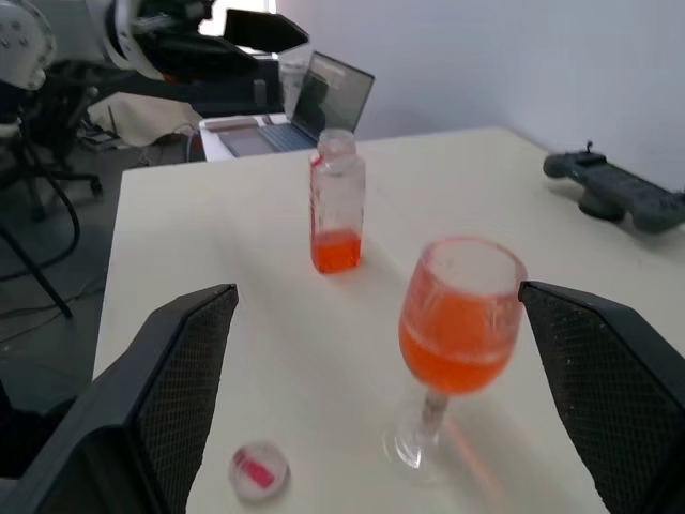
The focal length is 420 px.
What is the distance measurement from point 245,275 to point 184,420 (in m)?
0.419

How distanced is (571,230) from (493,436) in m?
0.369

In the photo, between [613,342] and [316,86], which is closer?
[613,342]

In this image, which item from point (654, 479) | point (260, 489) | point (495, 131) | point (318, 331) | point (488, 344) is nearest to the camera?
point (654, 479)

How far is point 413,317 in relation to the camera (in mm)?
239

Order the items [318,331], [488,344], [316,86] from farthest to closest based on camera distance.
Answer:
[316,86] > [318,331] > [488,344]

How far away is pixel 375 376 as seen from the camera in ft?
1.219

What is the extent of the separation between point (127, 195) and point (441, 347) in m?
0.572

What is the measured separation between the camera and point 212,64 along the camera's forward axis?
28.4cm

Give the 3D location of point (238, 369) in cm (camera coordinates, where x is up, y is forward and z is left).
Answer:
(-10.1, 37.4, 8.7)

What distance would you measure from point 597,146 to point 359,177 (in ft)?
1.700

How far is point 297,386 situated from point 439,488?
0.137 metres

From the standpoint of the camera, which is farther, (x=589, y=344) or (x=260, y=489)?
(x=260, y=489)

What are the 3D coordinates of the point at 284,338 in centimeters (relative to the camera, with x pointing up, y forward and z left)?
(-7.9, 40.5, 5.0)

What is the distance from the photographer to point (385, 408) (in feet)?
1.133

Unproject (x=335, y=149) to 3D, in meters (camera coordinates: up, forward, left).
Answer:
(0.104, 0.410, 0.001)

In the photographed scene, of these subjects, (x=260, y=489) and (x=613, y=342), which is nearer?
(x=613, y=342)

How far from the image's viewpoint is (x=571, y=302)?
0.084 m

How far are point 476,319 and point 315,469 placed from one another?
0.572 feet

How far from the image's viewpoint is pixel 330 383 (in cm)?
36.4

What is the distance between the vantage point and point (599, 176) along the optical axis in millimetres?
600

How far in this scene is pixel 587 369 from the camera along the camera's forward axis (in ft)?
0.254

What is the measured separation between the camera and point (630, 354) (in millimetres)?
67
